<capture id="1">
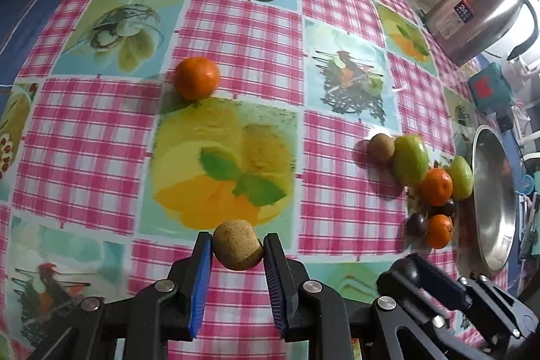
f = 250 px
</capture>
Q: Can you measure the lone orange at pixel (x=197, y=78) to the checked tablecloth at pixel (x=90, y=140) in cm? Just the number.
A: 9.8
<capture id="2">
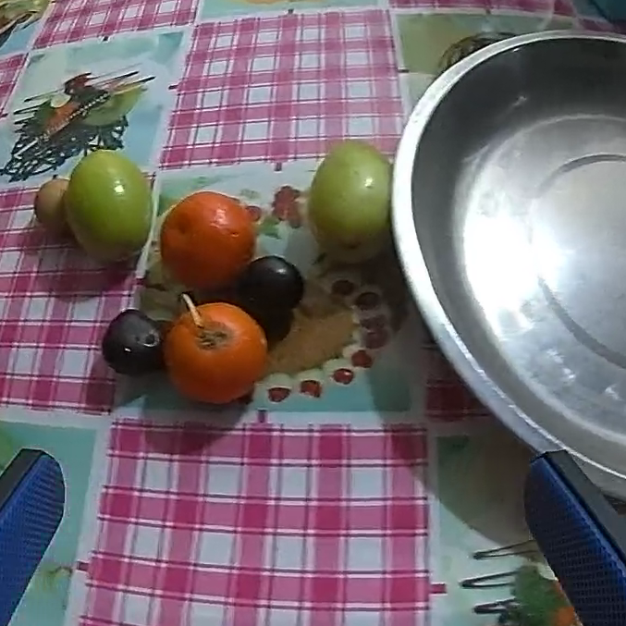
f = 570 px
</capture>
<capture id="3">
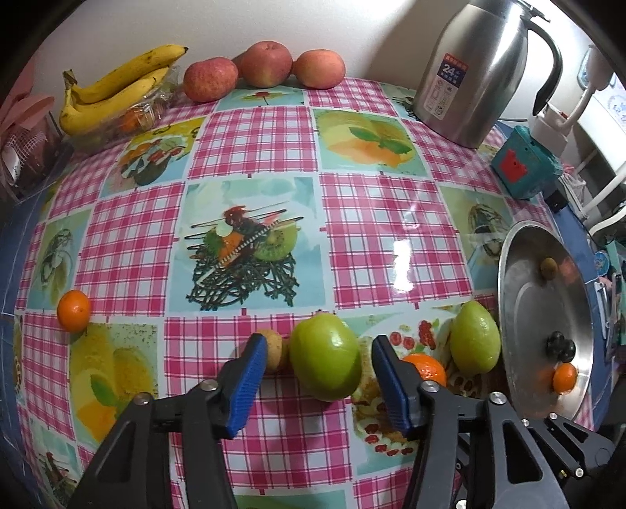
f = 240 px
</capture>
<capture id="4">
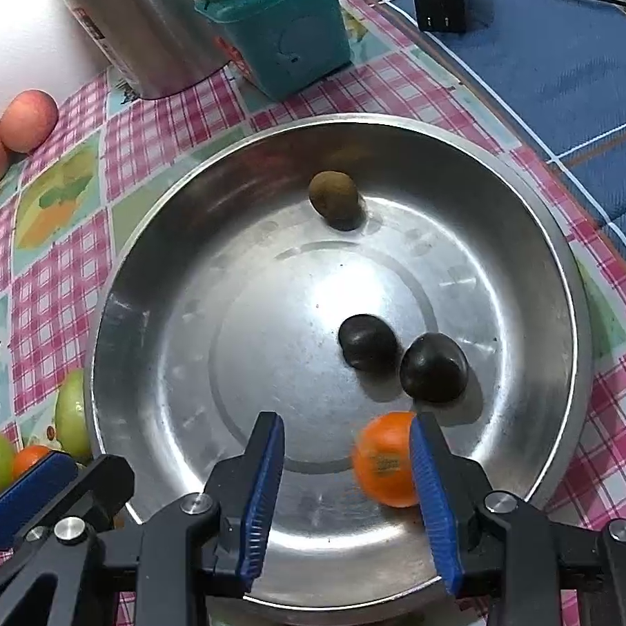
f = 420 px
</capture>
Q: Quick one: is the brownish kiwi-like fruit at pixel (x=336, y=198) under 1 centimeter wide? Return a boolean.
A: False
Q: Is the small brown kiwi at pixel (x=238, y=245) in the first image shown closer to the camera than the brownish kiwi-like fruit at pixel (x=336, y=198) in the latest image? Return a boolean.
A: True
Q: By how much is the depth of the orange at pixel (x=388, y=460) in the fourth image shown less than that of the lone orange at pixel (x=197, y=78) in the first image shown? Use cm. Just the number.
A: 2.4
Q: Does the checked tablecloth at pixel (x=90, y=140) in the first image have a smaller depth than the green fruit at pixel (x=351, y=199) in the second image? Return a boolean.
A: True
